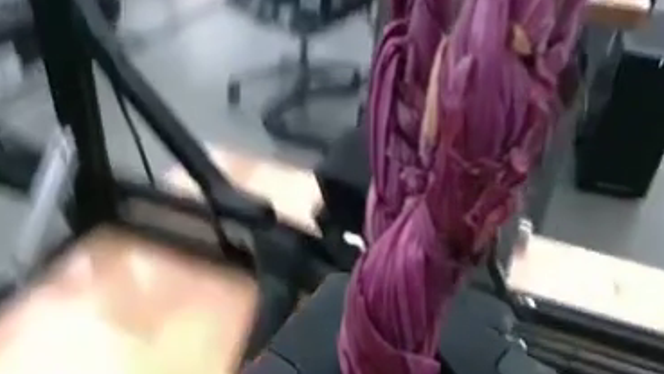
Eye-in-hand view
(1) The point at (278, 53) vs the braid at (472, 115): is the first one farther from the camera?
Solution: Yes.
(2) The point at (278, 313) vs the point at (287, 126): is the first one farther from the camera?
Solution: No.
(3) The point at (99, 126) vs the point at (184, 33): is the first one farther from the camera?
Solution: No.
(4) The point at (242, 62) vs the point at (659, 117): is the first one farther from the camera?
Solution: Yes.
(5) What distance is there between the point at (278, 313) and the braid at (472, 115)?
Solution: Around 0.26 metres.
